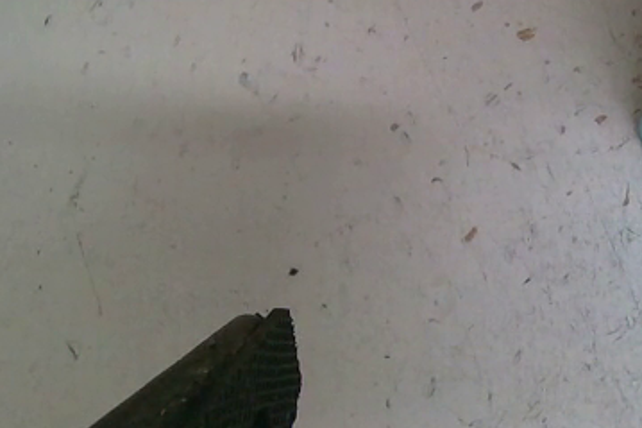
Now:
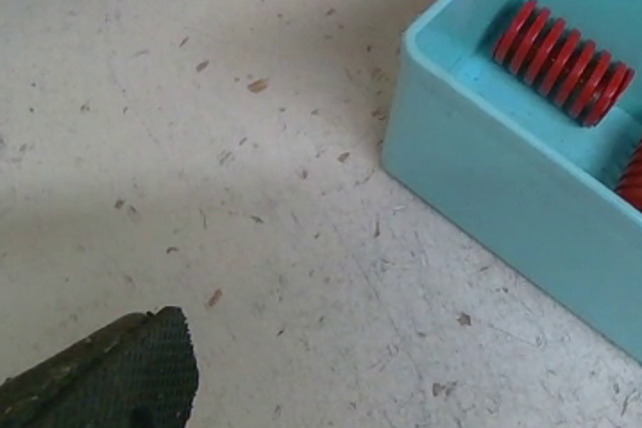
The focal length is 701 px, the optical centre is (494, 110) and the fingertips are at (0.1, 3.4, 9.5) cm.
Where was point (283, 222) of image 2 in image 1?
[538, 174]
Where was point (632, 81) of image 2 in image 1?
out of view
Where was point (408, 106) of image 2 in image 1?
out of view
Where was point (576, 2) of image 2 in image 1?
out of view
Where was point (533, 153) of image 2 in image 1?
out of view
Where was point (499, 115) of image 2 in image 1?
out of view
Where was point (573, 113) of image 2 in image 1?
out of view
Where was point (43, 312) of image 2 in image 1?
[324, 216]
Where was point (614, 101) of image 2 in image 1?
out of view
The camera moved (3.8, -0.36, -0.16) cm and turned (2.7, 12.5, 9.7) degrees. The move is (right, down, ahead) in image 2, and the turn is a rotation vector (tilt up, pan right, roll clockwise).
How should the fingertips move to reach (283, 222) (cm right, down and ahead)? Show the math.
Match in image 1: (538, 174)
Lens distortion: small
With the camera's turn undone = (538, 174) rotated by (-2.7, -12.5, -9.7) degrees = (398, 213)
Shift in x = 398 - 283 = 115 px
Pixels from centre = 398 - 494 = -96 px
Depth = (focal length * move right - pixels from centre * move ahead) / shift = (701 * 3.8 - (-96) * (-0.16)) / 115 = (2663.8 - 15.36) / 115 = 2648.44 / 115 = 23.0 cm
Right of the camera = (x - centre x) * depth / focal length = (283 - 494) * 23.0 / 701 = -6.9 cm
Down from the camera = (y - centre y) * depth / focal length = (222 - 110) * 23.0 / 701 = 3.7 cm
Offset = (right, down, depth) - fingertips = (-6.9, 3.7, 23.0) - (0.1, 3.4, 9.5) = (-7.0, 0.3, 13.5) cm
Between the fingers? no
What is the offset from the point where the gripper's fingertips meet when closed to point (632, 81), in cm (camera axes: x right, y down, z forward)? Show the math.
Match in image 1: out of view, so can't triangulate
Depth by eye ≈ 28.4 cm
Right of the camera = (x - centre x) * depth / focal length = (632 - 494) * 28.4 / 701 = 5.6 cm
Down from the camera = (y - centre y) * depth / focal length = (81 - 110) * 28.4 / 701 = -1.2 cm
Offset = (right, down, depth) - fingertips = (5.6, -1.2, 28.4) - (0.1, 3.4, 9.5) = (5.5, -4.6, 18.9) cm
Between the fingers? no
